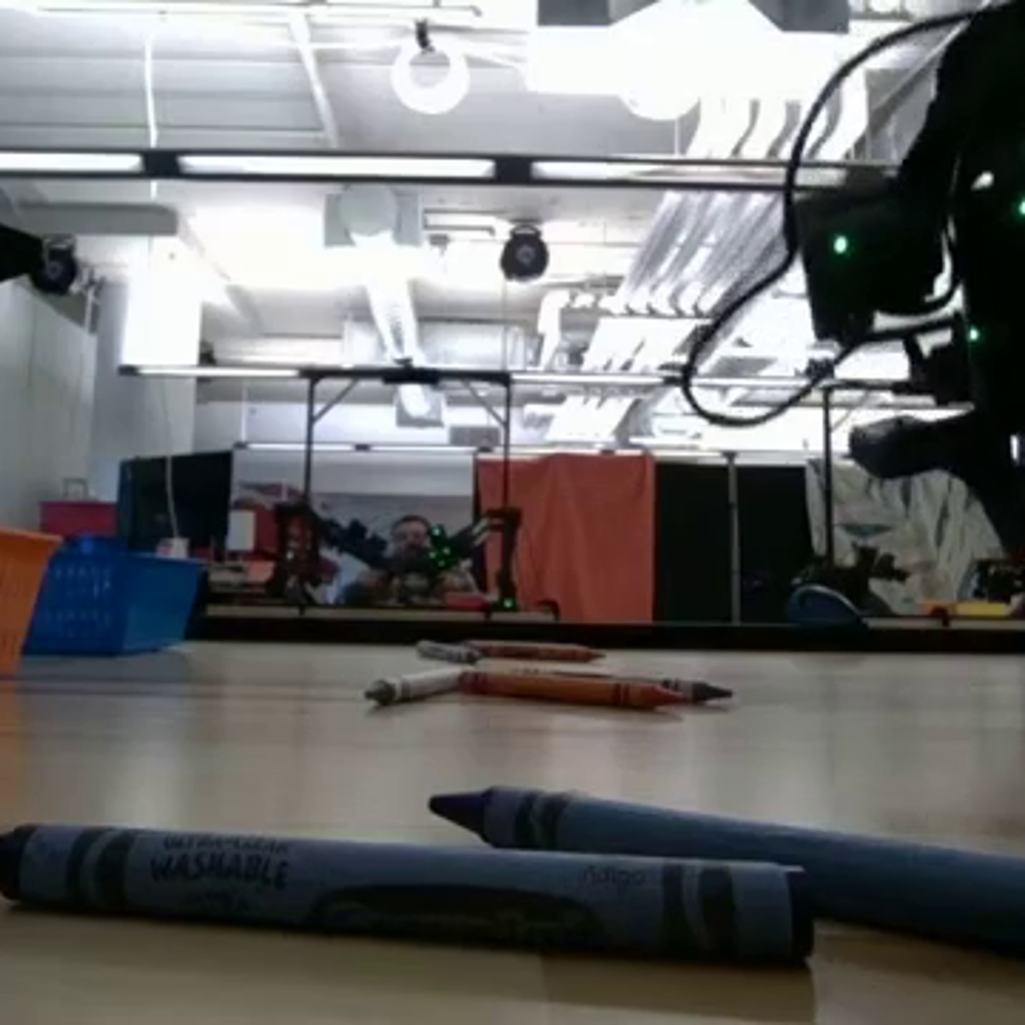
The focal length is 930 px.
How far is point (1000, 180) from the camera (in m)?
0.457
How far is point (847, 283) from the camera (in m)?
0.472
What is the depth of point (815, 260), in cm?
47.3
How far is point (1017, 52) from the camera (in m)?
0.431
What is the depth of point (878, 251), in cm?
46.2
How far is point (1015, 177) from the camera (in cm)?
43.8
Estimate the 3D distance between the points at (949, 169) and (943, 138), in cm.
2.1
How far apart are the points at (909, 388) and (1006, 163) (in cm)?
13.2
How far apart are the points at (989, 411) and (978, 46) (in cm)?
17.6
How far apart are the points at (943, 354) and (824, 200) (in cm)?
11.3
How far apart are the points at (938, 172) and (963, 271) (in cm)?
5.1
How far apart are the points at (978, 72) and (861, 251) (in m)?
0.092
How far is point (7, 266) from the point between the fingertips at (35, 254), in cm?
1.4
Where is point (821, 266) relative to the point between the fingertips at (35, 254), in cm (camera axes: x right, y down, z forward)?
37.5, -0.9, 5.2
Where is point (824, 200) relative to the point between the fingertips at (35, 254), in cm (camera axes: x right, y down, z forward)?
38.4, -4.9, 7.2
